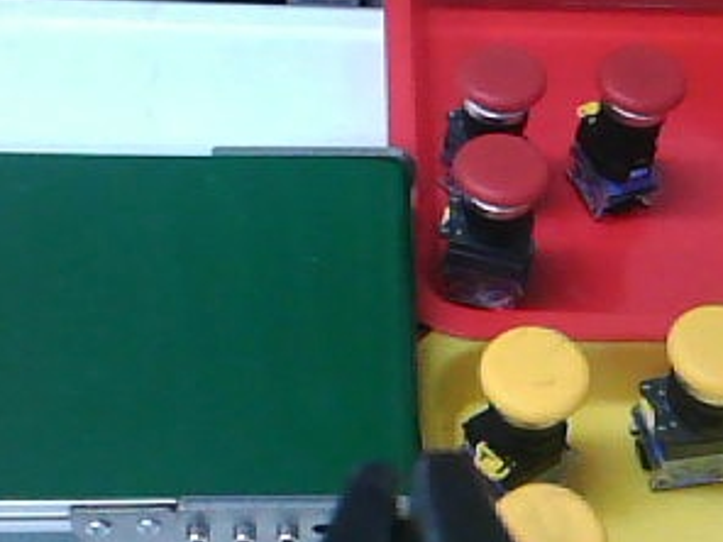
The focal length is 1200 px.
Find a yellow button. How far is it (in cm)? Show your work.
Position in the image: (533, 364)
Endpoints: (497, 338), (571, 412)
Apparent size = √((571 - 497)² + (412 - 338)²) = 105 px
Physical size ≈ 3.6 cm
Distance = focal length · physical size / apparent size = 1200 · 3.6 / 105 = 41.1 cm
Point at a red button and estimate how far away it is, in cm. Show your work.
Position in the image: (499, 169)
Endpoints: (453, 173), (548, 173)
Apparent size = 548 - 453 = 95 px
Physical size ≈ 3.7 cm
Distance = focal length · physical size / apparent size = 1200 · 3.7 / 95 = 46.7 cm
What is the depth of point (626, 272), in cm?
52.7
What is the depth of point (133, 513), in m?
0.38
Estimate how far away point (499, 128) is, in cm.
50.1
